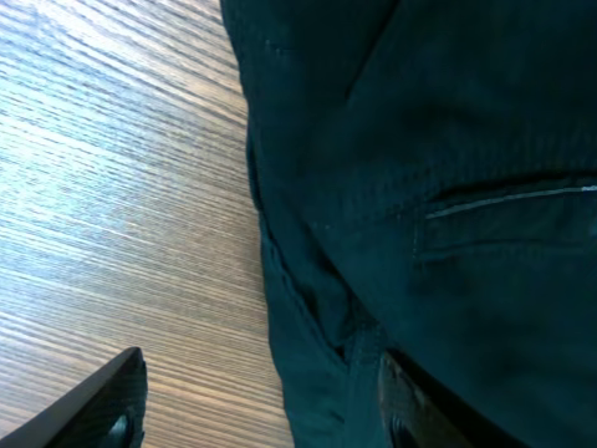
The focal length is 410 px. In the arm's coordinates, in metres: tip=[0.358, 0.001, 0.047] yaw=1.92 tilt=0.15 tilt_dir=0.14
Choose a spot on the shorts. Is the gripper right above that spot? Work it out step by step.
Shorts: pixel (464, 187)
Going straight down, the gripper lands at: (269, 233)
Offset right in the image ~ 0.061 m
Offset up in the image ~ 0.020 m
Image right, in the arm's axes = (cos(yaw), sin(yaw)) = (cos(1.92), sin(1.92)) = (-0.342, 0.940)
Image up, in the arm's axes = (-sin(yaw), cos(yaw)) = (-0.940, -0.342)
Move = offset right * image right + offset up * image up = 0.061 * (-0.342, 0.940) + 0.020 * (-0.940, -0.342) = (-0.040, 0.050) m
Target = tip + move = (0.358, 0.001) + (-0.040, 0.050) = (0.318, 0.051) m
Length of the move = sqrt((-0.040)**2 + 0.050**2) = 0.064 m
Lined up (within 0.02 m)? 0.064 >= 0.02, so no
